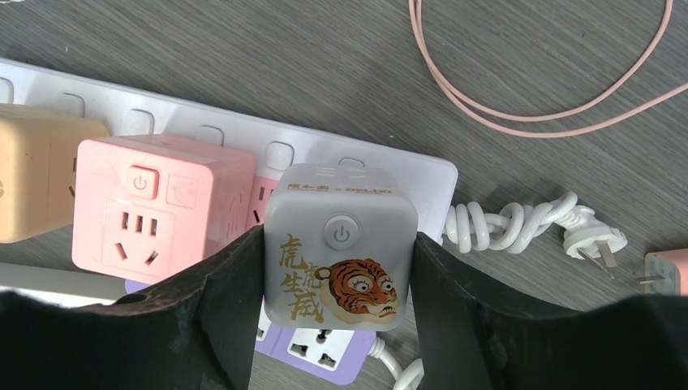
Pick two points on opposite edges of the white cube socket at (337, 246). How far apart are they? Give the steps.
True size ≈ 5.4 cm
Edges: (265, 244), (412, 250)
Size in pixels = √((412 − 265)² + (250 − 244)²) = 147 px
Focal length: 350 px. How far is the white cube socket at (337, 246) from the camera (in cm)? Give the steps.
Depth = focal length × true size / size in pixels = 350 × 5.4 / 147 = 12.9 cm
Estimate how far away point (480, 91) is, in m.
0.221
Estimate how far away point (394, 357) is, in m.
0.252
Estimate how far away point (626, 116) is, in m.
0.217
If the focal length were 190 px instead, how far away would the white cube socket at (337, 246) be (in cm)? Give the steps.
Depth = focal length × true size / size in pixels = 190 × 5.4 / 147 = 7.0 cm
